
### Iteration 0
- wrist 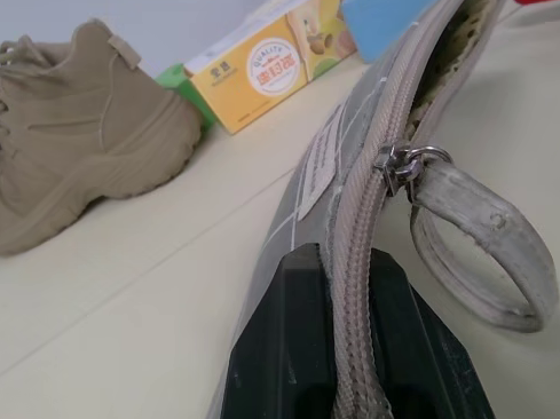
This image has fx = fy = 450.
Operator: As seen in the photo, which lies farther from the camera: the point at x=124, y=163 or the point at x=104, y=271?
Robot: The point at x=124, y=163, I'd say.

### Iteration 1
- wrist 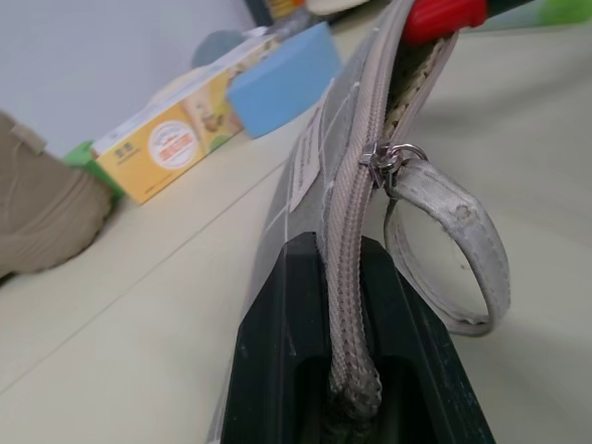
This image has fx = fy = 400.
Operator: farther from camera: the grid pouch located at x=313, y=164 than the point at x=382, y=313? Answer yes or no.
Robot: yes
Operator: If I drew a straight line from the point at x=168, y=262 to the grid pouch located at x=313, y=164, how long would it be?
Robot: Just about 18.7 centimeters.
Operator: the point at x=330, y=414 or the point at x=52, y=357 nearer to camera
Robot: Closer: the point at x=330, y=414
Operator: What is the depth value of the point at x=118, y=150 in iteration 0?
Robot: Around 37.1 centimeters.
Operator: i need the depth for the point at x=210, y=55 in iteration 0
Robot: About 39.6 centimeters.

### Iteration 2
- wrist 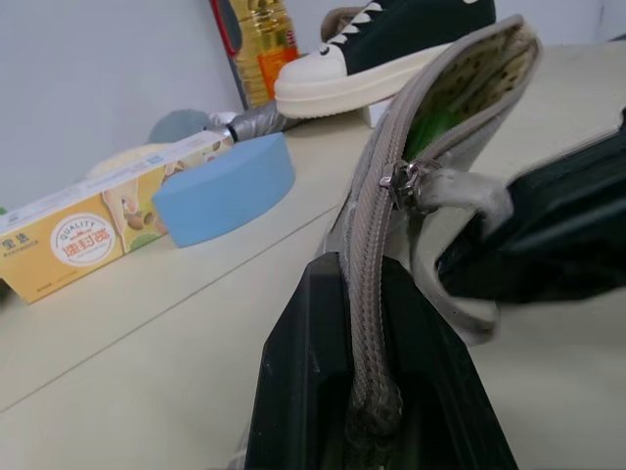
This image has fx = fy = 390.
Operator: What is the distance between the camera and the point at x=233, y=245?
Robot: It's roughly 31.1 centimeters from the lens.
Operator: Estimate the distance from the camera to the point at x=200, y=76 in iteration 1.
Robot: It's about 40.8 centimeters away.
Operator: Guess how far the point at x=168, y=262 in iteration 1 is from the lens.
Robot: Roughly 27.9 centimeters.
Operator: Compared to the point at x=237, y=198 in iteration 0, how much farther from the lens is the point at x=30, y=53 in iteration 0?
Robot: by 6.3 centimeters
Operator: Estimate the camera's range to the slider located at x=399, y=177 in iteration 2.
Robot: I'd say 7.8 centimeters.
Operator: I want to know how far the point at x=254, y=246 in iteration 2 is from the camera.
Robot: It's roughly 30.0 centimeters from the lens.
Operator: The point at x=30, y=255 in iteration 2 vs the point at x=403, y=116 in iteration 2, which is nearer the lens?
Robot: The point at x=403, y=116 in iteration 2 sits closer.
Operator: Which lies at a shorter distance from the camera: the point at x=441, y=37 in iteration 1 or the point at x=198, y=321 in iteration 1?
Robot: That's the point at x=441, y=37 in iteration 1.
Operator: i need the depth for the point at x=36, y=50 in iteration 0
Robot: Close to 36.9 centimeters.
